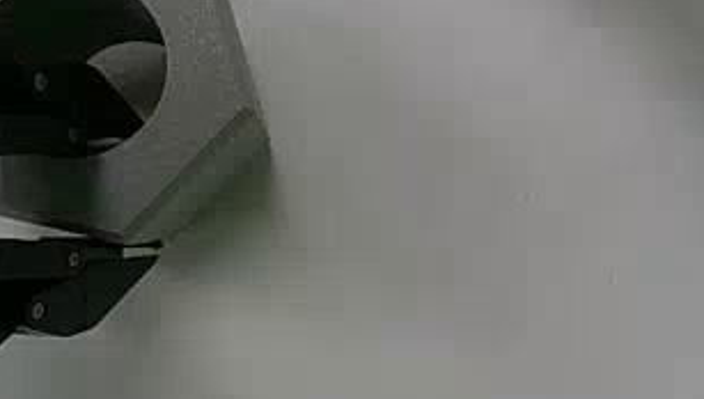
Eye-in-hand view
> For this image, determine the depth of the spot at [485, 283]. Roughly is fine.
8 inches.
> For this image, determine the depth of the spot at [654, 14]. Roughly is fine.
9 inches.
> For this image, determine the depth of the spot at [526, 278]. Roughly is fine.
8 inches.
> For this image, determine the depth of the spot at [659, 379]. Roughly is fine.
8 inches.
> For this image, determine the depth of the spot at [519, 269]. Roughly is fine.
8 inches.
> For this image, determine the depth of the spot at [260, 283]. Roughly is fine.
7 inches.
